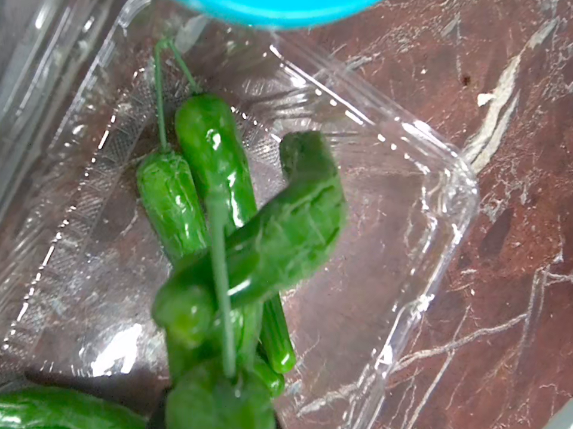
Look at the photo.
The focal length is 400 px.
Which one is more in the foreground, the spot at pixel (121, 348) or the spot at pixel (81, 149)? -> spot at pixel (81, 149)
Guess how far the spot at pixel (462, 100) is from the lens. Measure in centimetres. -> 21.0
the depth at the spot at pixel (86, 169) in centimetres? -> 13.9
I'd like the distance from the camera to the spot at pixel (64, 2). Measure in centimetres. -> 12.3
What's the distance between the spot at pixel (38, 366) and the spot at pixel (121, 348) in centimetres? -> 3.2
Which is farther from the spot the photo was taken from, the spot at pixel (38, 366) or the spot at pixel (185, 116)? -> spot at pixel (38, 366)
